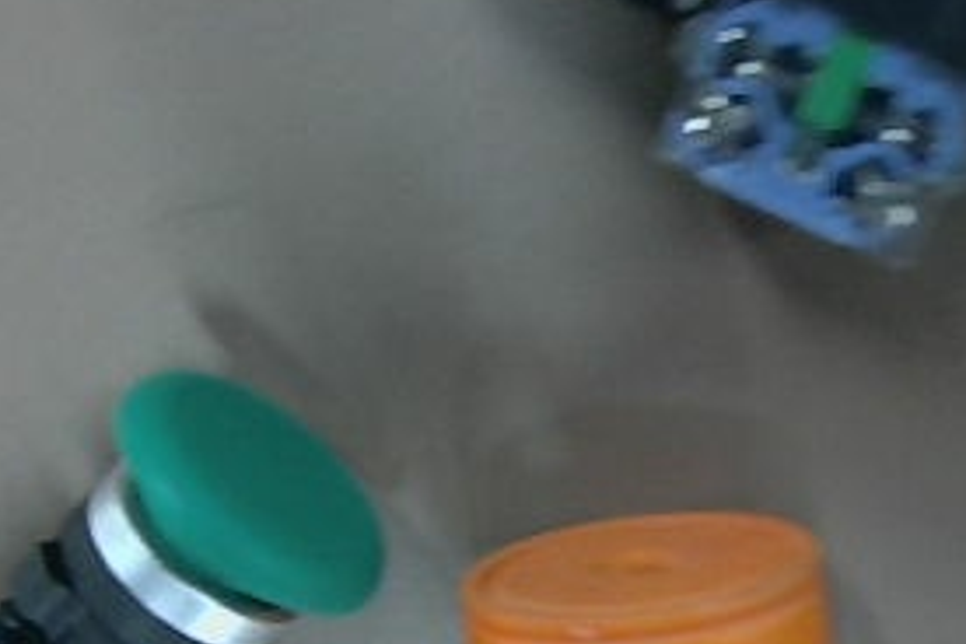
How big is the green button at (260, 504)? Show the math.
Physical span ~ 3.5 cm
Endpoints: (116, 432), (379, 564)
Apparent span = sqrt((379 - 116)**2 + (564 - 432)**2) = 294 px
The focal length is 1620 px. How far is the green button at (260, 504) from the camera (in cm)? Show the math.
Distance = focal length * physical span / apparent span = 1620 * 3.5 / 294 = 19.3 cm
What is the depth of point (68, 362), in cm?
22.6
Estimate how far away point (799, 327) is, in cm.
22.4
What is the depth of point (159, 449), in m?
0.190
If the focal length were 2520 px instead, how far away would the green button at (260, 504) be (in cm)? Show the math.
Distance = focal length * physical span / apparent span = 2520 * 3.5 / 294 = 30.0 cm
